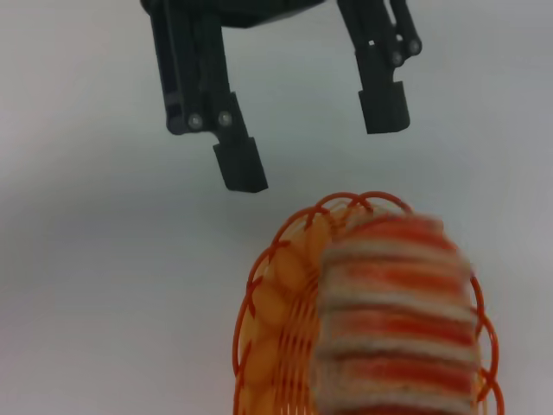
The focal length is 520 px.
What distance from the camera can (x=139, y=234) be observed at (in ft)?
0.989

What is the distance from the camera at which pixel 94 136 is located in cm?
31.9

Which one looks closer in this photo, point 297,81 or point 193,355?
point 193,355

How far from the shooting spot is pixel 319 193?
333mm

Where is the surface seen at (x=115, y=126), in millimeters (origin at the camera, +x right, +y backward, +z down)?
(-103, -324, -51)

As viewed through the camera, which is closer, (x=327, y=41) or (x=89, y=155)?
(x=89, y=155)

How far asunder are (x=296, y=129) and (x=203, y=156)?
0.066 m

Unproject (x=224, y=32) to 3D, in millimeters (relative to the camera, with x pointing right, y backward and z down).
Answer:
(-40, -367, -123)

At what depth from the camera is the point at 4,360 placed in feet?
0.867

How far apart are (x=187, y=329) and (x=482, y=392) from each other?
0.172 meters

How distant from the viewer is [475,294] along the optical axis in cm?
32.7

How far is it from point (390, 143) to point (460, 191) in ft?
0.188

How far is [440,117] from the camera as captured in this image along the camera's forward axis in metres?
0.375

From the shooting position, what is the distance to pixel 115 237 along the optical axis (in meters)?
0.298

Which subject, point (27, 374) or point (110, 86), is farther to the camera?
point (110, 86)

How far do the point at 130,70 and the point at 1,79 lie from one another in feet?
0.248

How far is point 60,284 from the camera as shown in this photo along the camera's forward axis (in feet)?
0.929

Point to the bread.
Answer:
(397, 321)
